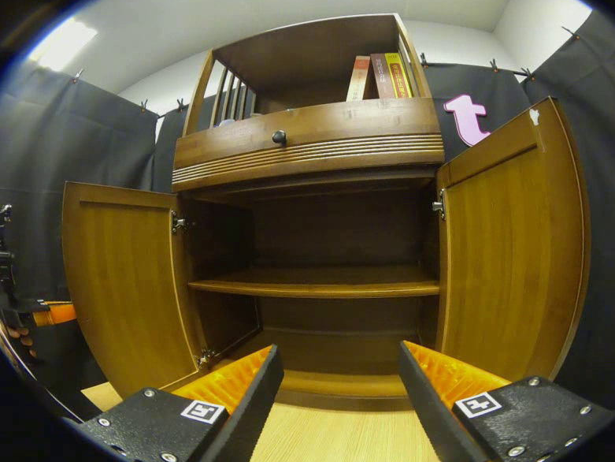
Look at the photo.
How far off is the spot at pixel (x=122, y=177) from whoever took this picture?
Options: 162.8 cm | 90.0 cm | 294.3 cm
90.0 cm
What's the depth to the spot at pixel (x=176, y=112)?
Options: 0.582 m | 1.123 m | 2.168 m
1.123 m
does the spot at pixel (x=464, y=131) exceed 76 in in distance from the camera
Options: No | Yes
No
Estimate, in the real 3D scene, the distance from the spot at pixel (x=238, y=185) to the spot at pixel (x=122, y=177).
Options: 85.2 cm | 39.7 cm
85.2 cm
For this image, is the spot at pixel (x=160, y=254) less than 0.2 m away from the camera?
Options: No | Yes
No
